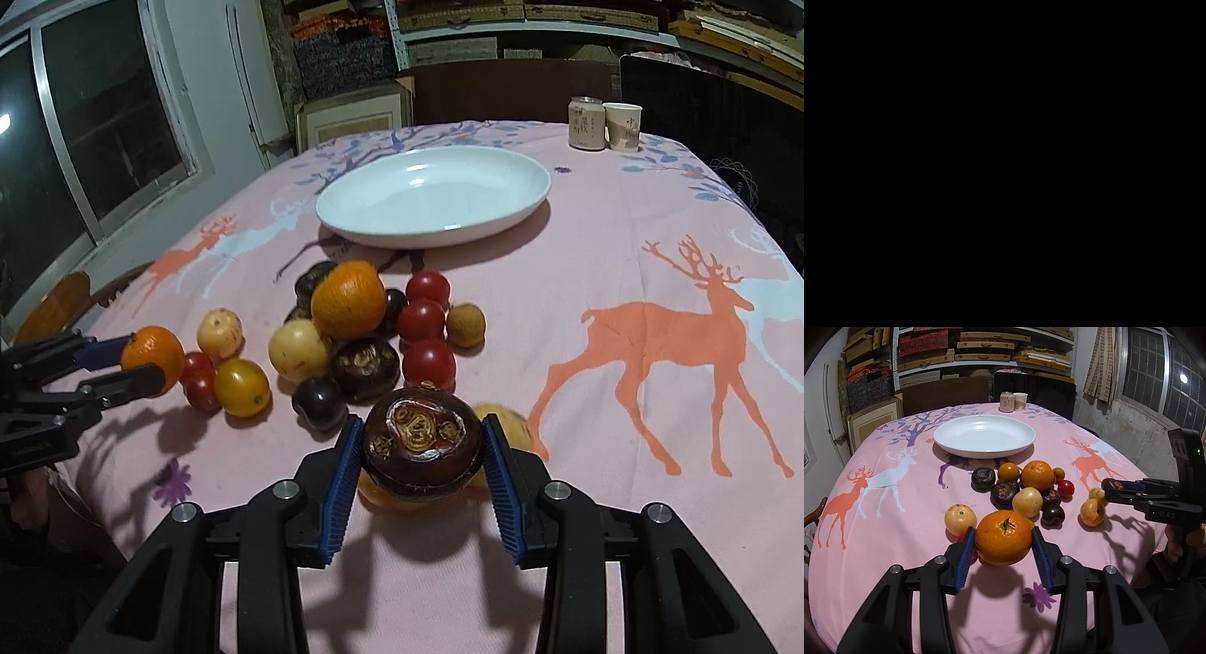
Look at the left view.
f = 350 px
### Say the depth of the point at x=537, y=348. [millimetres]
208 mm

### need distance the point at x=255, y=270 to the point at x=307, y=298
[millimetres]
122 mm

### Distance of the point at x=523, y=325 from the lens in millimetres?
225 mm

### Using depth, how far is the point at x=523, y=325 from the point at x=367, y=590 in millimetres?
183 mm

